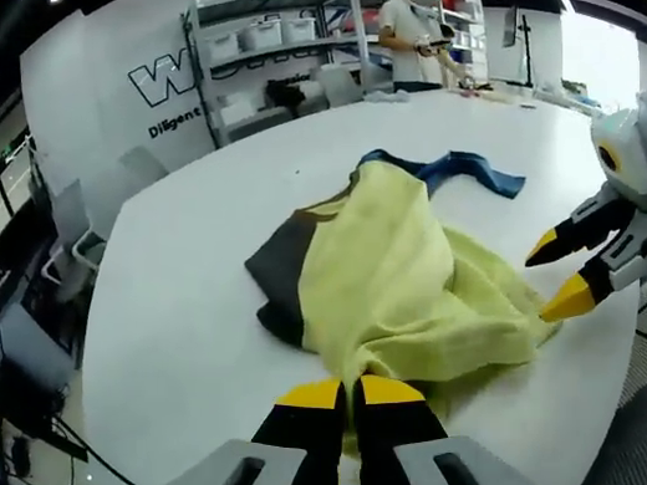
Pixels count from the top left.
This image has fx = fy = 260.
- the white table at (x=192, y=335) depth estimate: 0.243 metres
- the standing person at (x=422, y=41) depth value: 1.198 metres
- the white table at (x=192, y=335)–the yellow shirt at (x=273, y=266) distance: 0.120 metres
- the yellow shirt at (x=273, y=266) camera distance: 0.293 metres
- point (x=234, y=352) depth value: 0.218 metres
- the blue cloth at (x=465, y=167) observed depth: 0.394 metres
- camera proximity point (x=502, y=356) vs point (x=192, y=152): point (x=502, y=356)
